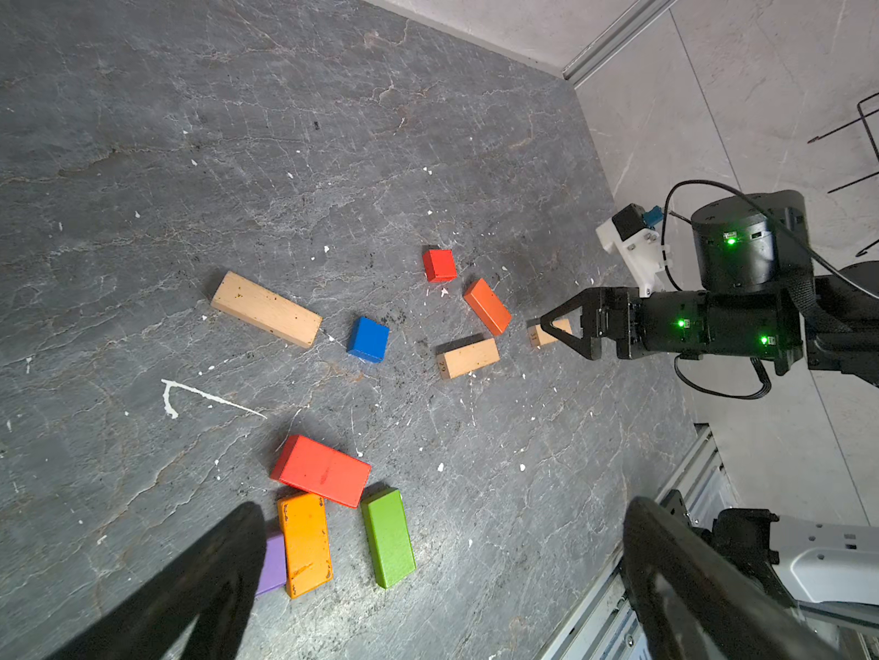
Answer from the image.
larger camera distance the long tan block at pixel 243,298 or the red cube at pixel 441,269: The red cube.
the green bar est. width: 3 centimetres.
